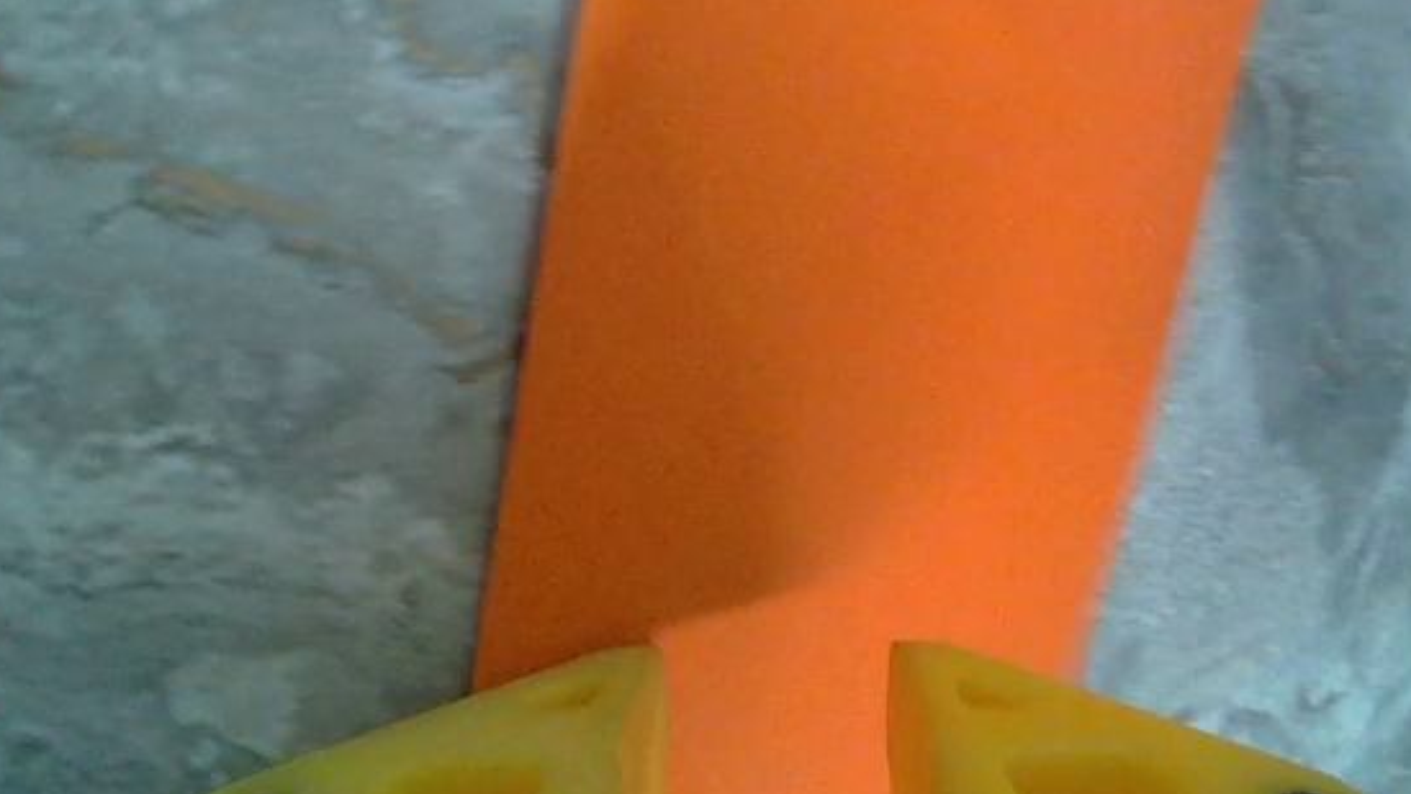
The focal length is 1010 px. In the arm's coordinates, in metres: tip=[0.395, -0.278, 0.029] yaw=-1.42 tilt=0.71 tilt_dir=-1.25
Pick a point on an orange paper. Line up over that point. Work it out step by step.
Orange paper: at (903, 86)
Where the gripper would land: (720, 658)
Gap right in the picture ≈ 0.020 m
Gap up in the picture ≈ 0.054 m
Picture right, in the arm's axes = (cos(yaw), sin(yaw)) = (cos(-1.42), sin(-1.42)) = (0.150, -0.989)
Picture up, in the arm's axes = (-sin(yaw), cos(yaw)) = (0.989, 0.150)
Move = gap right × picture right + gap up × picture up = 0.020 × (0.150, -0.989) + 0.054 × (0.989, 0.150) = (0.056, -0.012) m
New position = tip + move = (0.395, -0.278) + (0.056, -0.012) = (0.451, -0.290) m
Distance to move = √(0.056² + (-0.012)²) = 0.057 m
Lined up before the move (within 0.02 m)? 0.057 ≥ 0.02, so no
